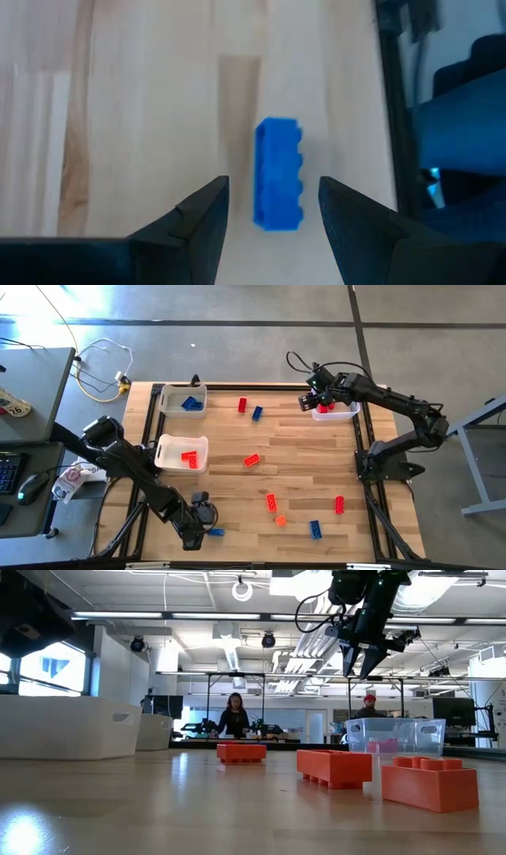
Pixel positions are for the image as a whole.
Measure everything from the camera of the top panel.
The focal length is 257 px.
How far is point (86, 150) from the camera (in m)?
0.157
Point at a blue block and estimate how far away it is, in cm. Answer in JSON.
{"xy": [277, 174], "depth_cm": 14.7}
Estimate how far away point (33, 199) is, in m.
0.147
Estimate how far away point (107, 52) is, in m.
0.169
